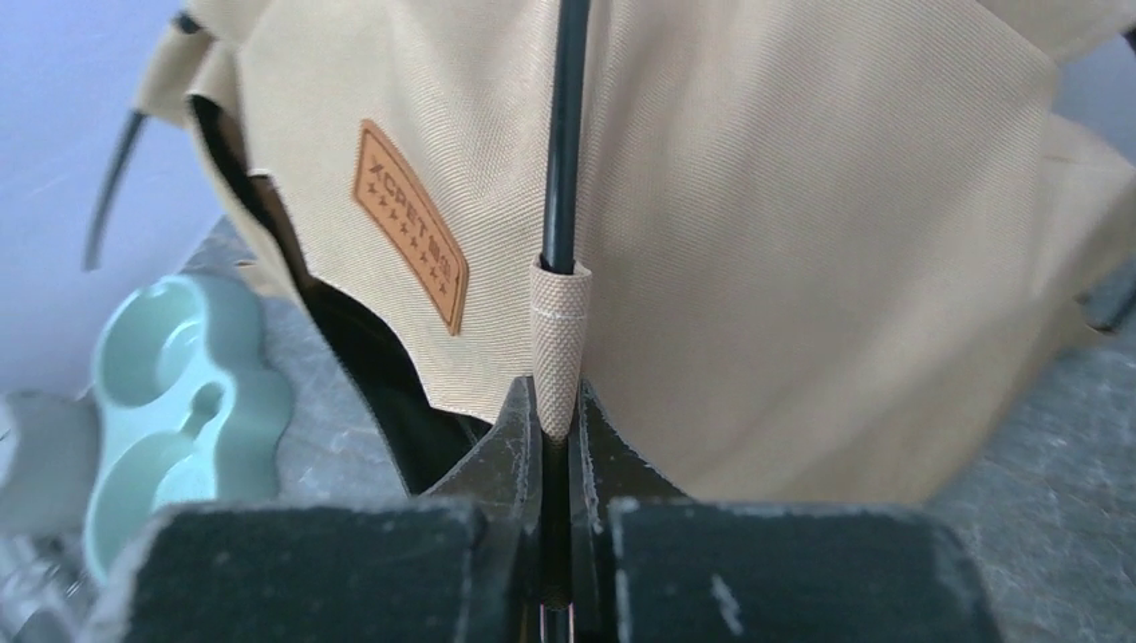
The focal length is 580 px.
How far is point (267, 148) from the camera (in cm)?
20.6
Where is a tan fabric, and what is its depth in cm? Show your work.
Location: (561, 291)
Edges: (560, 275), (560, 441)
Apparent size = 441 - 275 = 166 px
Physical size ≈ 3.0 cm
Distance from the camera = focal length · physical size / apparent size = 580 · 3.0 / 166 = 10.5 cm
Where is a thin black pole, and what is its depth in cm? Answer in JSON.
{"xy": [557, 253], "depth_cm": 10.9}
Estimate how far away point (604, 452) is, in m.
0.09
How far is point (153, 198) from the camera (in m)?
0.63
